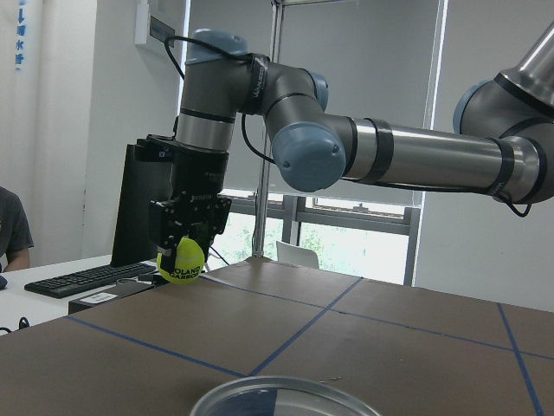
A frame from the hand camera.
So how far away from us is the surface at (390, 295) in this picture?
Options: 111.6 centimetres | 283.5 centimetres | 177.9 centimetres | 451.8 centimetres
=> 111.6 centimetres
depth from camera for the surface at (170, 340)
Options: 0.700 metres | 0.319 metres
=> 0.700 metres
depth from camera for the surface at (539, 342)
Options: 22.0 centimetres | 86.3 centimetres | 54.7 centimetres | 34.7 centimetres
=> 86.3 centimetres
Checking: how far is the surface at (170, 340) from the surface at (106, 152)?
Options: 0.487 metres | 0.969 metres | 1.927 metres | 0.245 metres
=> 1.927 metres
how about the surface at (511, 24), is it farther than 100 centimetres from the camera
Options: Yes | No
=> Yes
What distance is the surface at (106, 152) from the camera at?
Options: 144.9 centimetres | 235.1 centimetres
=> 235.1 centimetres
